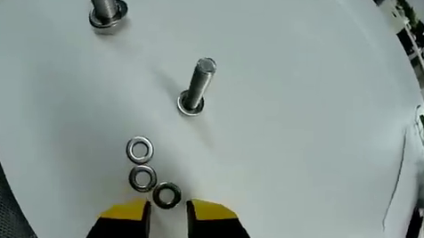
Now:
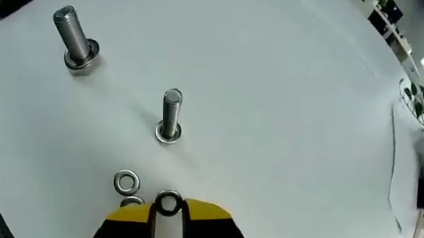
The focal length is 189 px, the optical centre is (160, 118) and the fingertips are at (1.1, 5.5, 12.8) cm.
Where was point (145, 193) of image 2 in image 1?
[157, 164]
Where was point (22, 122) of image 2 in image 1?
[38, 79]
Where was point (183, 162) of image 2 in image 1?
[201, 138]
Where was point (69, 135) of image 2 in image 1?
[85, 96]
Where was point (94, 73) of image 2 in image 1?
[120, 34]
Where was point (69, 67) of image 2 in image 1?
[93, 25]
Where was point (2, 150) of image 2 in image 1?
[13, 107]
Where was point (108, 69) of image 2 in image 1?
[133, 31]
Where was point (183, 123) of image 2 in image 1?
[207, 97]
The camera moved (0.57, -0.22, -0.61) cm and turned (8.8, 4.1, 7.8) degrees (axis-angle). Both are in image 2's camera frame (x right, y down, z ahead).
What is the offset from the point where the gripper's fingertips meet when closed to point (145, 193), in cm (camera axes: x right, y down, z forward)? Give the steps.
Match in image 1: (157, 164)
Lens distortion: small
Without the rotation = (157, 164) rotated by (-8.8, -4.1, -7.8) degrees = (152, 197)
Disparity in x = 152 - 145 = 7 px, too small to triangulate
Estimated depth: about 12.8 cm
Right of the camera: about -1.1 cm
Down from the camera: about 5.4 cm
Offset = (right, down, depth) - fingertips = (-1.1, 5.4, 12.8) - (1.1, 5.5, 12.8) = (-2.2, -0.1, 0.0) cm
Is that point where the fingertips would close? maybe
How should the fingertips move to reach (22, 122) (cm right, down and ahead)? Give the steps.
Match in image 1: (38, 79)
Lens distortion: too large to triangulate
Estimated depth: about 15.0 cm
Right of the camera: about -13.7 cm
Down from the camera: about 0.4 cm
Offset = (right, down, depth) - fingertips = (-13.7, 0.4, 15.0) - (1.1, 5.5, 12.8) = (-14.8, -5.1, 2.2) cm
Is that point where the fingertips would close? no
